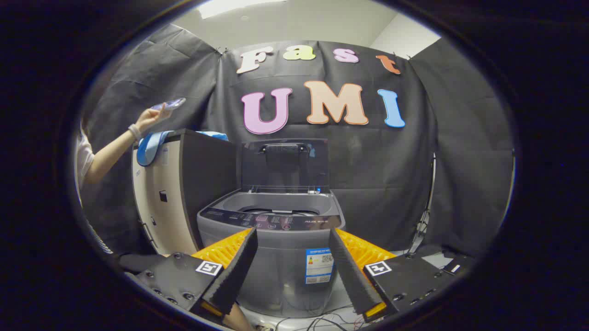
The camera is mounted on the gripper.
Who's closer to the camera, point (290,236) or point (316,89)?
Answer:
point (290,236)
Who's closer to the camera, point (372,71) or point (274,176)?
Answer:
point (274,176)
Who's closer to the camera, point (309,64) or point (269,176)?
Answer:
point (269,176)
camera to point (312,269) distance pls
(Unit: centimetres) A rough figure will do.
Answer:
31cm
